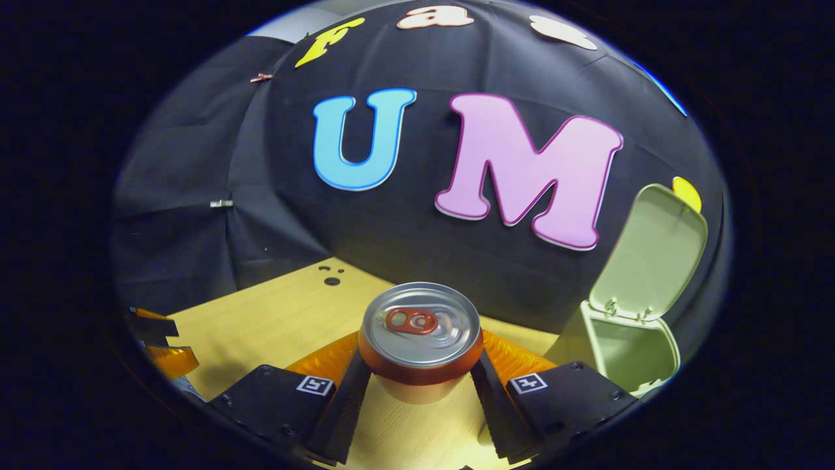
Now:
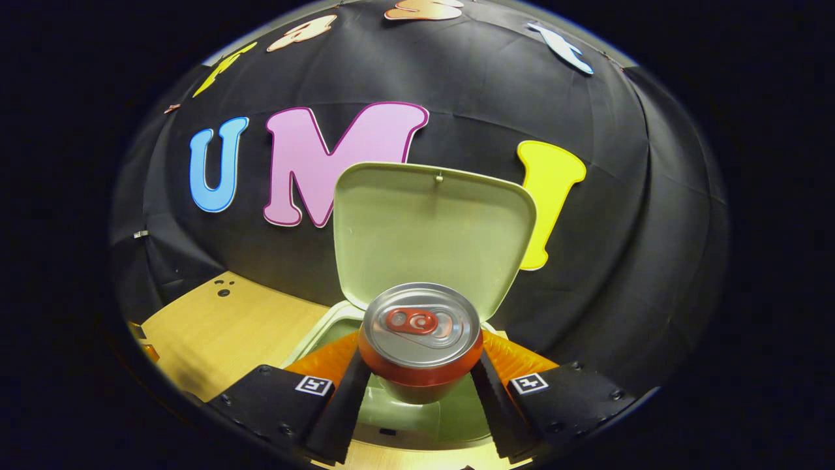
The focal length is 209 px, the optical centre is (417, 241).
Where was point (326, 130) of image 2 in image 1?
[529, 127]
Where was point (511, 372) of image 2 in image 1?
on the gripper
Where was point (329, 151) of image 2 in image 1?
[536, 150]
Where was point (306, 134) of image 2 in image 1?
[507, 125]
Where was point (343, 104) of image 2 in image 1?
[545, 106]
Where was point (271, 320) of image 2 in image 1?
hidden
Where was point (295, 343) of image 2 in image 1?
hidden
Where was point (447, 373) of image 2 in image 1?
on the gripper
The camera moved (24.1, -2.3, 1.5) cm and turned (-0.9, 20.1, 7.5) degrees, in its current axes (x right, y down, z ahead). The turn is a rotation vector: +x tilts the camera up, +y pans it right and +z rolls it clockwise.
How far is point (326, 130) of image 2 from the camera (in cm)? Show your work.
Match in image 1: (529, 127)
Lens distortion: too large to triangulate
Estimated depth ≈ 31.3 cm
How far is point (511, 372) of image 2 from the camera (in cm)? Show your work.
Match in image 1: it moves with the camera, so can't triangulate
Estimated depth ≈ 7.4 cm
